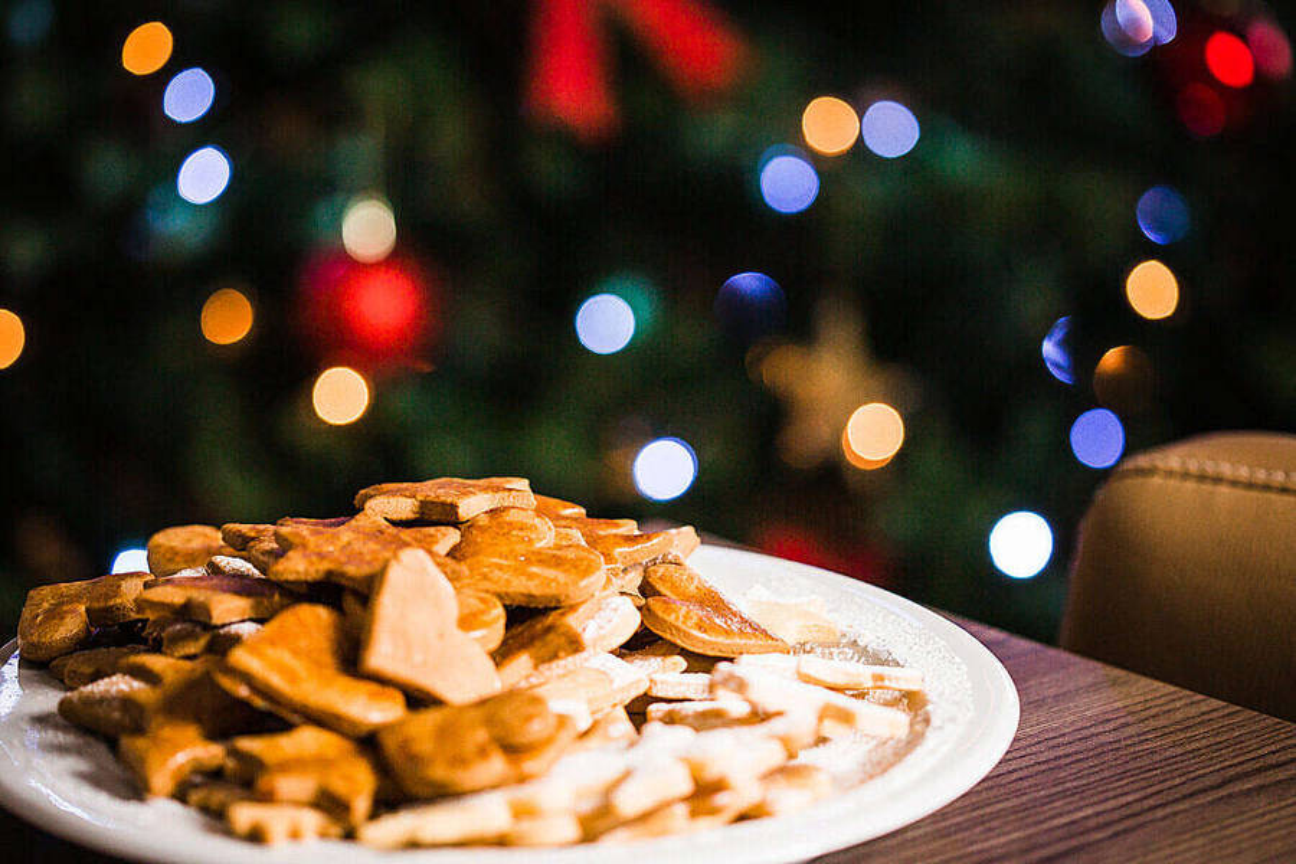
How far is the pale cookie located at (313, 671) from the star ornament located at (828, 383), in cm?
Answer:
64.1
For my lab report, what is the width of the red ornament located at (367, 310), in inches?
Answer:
3.2
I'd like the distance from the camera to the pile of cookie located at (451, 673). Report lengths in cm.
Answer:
42.5
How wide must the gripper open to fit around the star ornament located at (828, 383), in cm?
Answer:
9.6
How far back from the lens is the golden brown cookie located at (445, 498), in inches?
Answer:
20.1
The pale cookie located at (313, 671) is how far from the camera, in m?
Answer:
0.418
